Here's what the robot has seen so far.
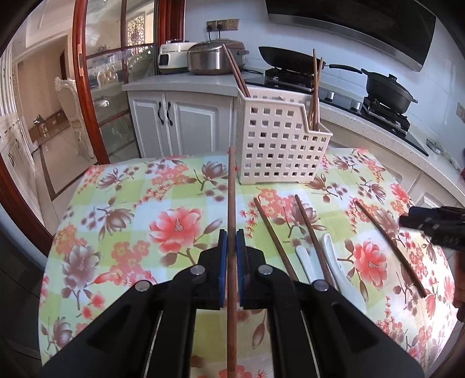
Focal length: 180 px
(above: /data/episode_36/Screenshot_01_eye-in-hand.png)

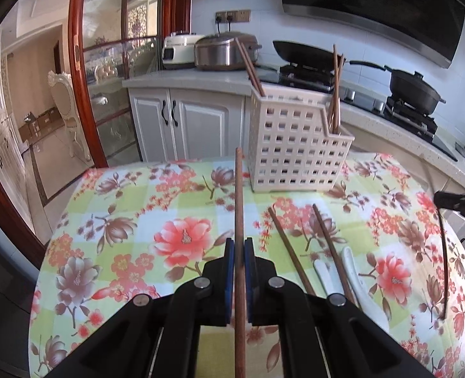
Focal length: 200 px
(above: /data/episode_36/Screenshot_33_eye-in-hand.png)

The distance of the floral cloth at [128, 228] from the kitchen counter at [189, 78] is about 648 millimetres.
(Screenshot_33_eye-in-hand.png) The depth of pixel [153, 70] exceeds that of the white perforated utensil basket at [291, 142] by 957 millimetres.
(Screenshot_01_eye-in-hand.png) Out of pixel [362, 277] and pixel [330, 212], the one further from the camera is pixel [330, 212].
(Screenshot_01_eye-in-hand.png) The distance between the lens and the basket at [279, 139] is 245 millimetres.
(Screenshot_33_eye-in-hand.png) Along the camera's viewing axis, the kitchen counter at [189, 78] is 672 millimetres out.
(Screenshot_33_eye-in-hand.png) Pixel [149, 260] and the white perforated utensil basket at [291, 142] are 231 millimetres apart.
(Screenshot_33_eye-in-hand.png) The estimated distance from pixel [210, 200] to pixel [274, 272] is 213 millimetres.
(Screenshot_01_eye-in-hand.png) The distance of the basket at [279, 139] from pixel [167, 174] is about 206 millimetres.
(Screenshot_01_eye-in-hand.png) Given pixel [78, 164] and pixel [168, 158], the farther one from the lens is pixel [78, 164].
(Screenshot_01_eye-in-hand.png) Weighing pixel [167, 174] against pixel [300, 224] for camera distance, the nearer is pixel [300, 224].
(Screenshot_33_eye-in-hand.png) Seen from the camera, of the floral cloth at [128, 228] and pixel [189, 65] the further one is pixel [189, 65].
